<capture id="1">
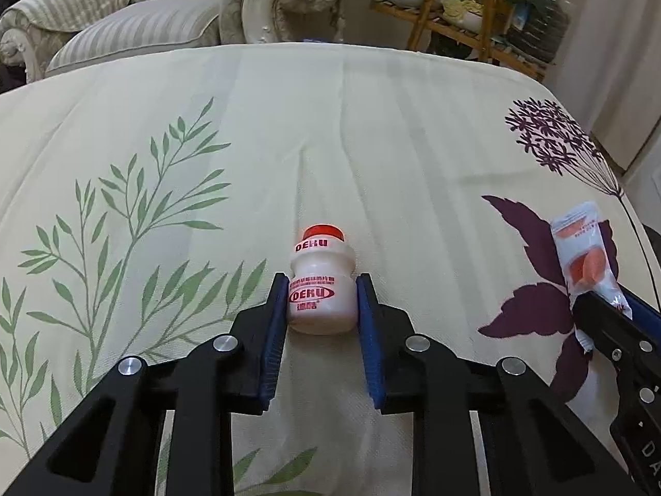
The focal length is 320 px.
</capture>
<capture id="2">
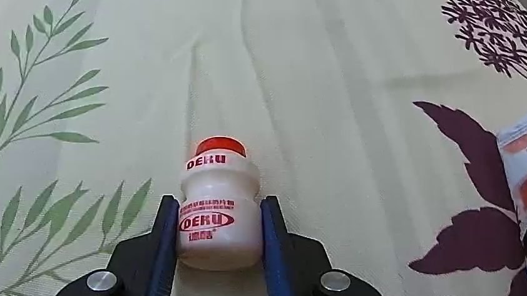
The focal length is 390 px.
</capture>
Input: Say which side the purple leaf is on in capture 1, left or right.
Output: right
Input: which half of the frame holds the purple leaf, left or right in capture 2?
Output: right
